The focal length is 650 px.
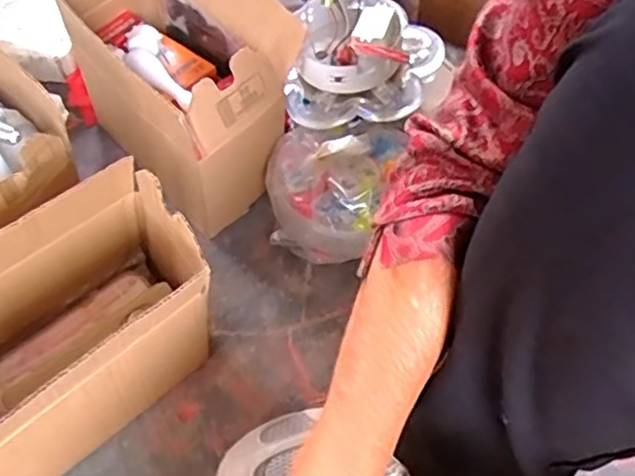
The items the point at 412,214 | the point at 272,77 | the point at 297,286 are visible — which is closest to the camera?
the point at 412,214

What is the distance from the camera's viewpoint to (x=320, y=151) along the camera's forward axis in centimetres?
55.6

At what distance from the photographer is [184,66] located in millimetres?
611

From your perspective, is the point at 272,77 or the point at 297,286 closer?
the point at 272,77

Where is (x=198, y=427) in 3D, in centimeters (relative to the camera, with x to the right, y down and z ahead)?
(-9.9, 15.6, 54.1)

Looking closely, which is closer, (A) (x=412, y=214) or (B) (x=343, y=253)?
(A) (x=412, y=214)

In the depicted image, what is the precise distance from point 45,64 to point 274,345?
385 mm

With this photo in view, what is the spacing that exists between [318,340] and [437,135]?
0.298 metres

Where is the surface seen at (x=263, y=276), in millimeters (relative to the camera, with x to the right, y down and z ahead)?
(-52, 36, 612)

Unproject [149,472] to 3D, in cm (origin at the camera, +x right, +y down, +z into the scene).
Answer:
(-13.3, 18.4, 51.5)

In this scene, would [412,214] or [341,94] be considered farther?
[341,94]

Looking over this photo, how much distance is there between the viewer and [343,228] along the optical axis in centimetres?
56.0

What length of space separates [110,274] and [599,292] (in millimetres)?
424

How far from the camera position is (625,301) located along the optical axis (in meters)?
0.205

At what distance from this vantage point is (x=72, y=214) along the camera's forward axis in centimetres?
44.2

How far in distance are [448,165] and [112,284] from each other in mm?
320

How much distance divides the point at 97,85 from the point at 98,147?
9.2 cm

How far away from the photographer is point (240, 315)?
591mm

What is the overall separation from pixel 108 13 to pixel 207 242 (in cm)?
23.9

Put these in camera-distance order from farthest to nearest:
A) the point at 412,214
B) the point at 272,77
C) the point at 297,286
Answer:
the point at 297,286 > the point at 272,77 > the point at 412,214

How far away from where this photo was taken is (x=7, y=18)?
0.671 meters

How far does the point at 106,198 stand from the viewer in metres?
0.466

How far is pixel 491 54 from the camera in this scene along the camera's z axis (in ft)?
1.027
